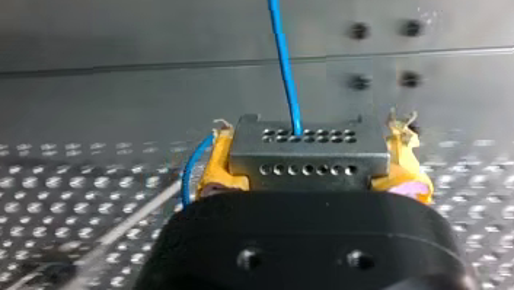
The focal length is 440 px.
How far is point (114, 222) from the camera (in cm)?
34.8
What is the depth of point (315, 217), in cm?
8.4
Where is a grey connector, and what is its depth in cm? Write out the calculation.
Position in the image: (306, 149)
Edges: (230, 153), (388, 153)
Apparent size = 388 - 230 = 158 px
Real size ≈ 4.3 cm
Depth = focal length · real size / apparent size = 440 · 4.3 / 158 = 12.0 cm
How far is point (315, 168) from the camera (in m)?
0.12
